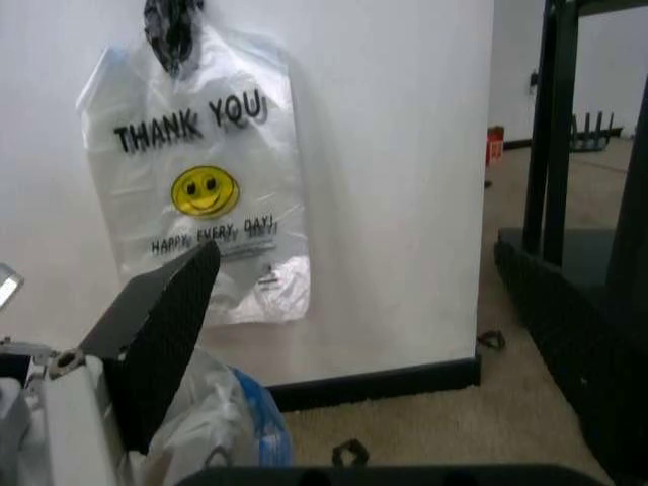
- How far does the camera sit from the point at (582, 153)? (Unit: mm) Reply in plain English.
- 2226 mm, roughly.
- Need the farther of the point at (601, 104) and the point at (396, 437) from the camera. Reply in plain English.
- The point at (601, 104), I'd say.
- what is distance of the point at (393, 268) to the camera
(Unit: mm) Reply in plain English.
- Approximately 631 mm.
